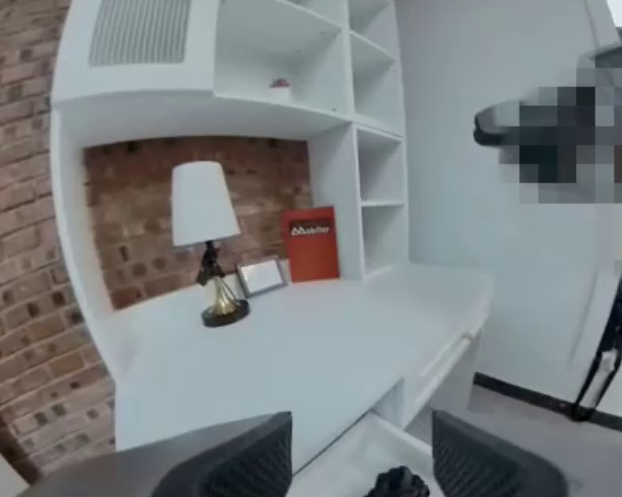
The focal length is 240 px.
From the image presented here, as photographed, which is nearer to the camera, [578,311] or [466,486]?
[466,486]

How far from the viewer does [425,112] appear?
110.7 cm

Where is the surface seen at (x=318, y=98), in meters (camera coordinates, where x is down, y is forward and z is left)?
(-0.513, 0.784, -0.006)

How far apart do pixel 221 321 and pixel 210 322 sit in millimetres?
29

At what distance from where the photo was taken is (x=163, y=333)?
0.581 meters

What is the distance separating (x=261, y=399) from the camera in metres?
0.304

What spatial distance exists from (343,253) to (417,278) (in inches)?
10.79

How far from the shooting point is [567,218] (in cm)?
63.6

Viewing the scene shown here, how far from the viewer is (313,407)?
27.3cm

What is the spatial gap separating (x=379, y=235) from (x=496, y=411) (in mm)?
1065

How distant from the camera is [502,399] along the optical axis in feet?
2.648

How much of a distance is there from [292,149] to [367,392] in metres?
0.906

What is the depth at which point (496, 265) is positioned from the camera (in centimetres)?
89.5

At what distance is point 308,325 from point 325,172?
21.57 inches

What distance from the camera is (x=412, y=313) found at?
1.646 ft

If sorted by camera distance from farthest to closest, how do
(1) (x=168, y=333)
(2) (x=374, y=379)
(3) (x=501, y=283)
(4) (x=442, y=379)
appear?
(3) (x=501, y=283) → (1) (x=168, y=333) → (4) (x=442, y=379) → (2) (x=374, y=379)

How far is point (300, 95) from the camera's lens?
85.1 centimetres

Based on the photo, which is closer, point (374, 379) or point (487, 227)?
point (374, 379)

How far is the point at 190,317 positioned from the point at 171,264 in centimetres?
18.4

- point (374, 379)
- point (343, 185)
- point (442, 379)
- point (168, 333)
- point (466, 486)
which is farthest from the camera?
point (343, 185)

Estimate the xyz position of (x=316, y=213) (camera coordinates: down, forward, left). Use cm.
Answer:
(-11.7, 81.6, -1.7)

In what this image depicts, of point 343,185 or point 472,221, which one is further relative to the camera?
point 472,221

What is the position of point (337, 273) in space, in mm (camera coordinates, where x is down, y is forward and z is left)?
(89, 849, -91)
